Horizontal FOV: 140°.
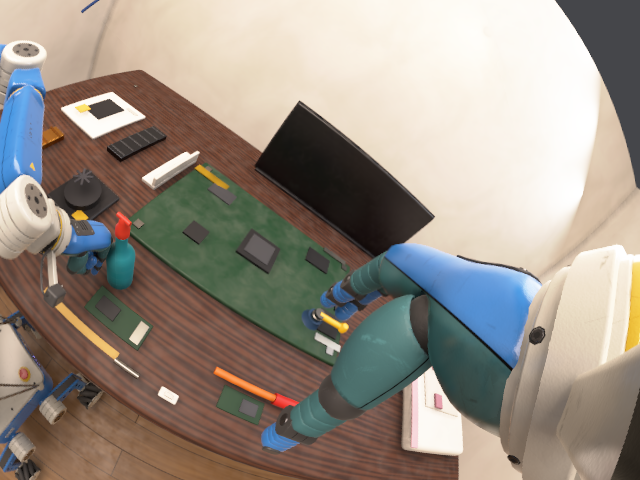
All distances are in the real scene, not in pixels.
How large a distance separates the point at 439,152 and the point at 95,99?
1.513 m

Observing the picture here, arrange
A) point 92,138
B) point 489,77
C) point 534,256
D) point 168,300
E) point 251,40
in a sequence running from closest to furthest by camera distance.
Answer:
point 168,300
point 92,138
point 489,77
point 251,40
point 534,256

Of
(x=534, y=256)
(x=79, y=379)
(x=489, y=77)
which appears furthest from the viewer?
(x=534, y=256)

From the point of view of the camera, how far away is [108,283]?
1.249ft

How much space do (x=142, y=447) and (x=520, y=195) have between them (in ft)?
7.343

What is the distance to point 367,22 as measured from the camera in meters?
0.887

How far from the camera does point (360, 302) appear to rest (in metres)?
0.197

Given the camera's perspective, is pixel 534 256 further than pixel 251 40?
Yes

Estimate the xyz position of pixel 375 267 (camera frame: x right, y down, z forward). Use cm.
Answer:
(3.1, 1.5, 14.3)

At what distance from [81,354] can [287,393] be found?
1.353ft

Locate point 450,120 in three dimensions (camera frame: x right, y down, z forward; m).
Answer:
(0.640, -0.586, 1.080)

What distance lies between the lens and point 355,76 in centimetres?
105.5

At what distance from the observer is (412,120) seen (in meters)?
1.126

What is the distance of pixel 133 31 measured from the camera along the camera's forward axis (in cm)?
96.3

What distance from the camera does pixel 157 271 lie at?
1.544 ft

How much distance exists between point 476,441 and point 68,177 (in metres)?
2.283

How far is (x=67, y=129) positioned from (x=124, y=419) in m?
1.062

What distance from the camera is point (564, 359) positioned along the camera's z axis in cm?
2.7

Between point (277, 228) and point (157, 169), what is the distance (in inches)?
15.62

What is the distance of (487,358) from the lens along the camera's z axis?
0.047 metres

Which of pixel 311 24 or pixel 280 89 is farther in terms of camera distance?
pixel 280 89

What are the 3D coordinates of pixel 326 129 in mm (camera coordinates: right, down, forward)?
(21, -361, 803)

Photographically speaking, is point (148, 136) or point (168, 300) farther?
point (148, 136)
